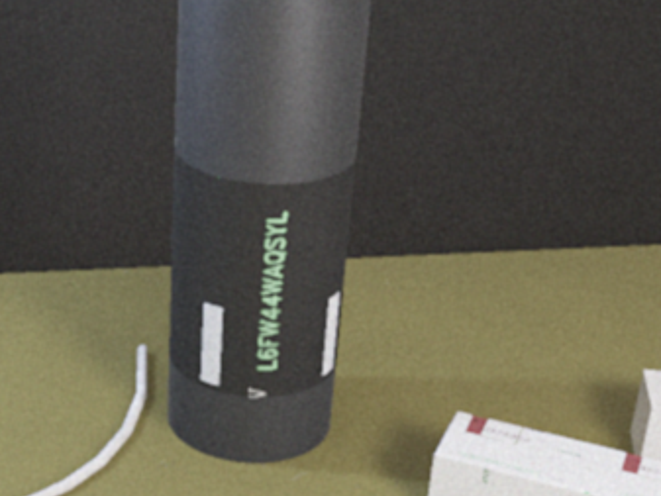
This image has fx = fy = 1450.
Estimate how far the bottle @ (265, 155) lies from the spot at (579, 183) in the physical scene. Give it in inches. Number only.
28.7

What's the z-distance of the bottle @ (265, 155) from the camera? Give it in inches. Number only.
26.1

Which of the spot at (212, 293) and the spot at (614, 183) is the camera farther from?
spot at (614, 183)

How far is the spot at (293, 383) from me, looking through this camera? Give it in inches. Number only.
28.4

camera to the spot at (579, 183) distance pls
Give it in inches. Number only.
52.9

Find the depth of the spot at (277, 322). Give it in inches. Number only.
27.6

